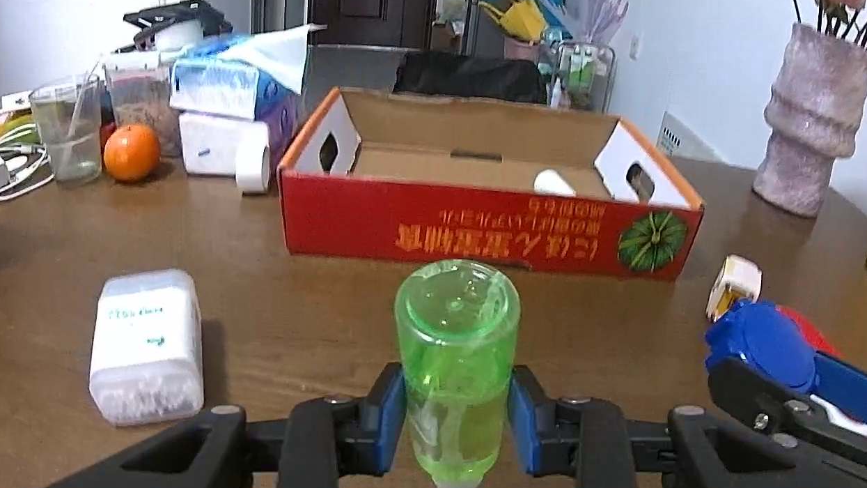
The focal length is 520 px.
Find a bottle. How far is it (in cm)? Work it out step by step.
Location: (457, 370)
Edge pixels: (406, 385), (509, 385)
Apparent size = 509 − 406 = 103 px
Actual size ≈ 2.6 cm
Distance from the camera = focal length × actual size / apparent size = 520 × 2.6 / 103 = 13.1 cm
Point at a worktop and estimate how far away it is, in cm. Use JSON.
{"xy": [323, 314], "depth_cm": 34.0}
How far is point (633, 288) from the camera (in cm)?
40.5
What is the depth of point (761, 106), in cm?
105.5
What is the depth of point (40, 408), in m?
0.227
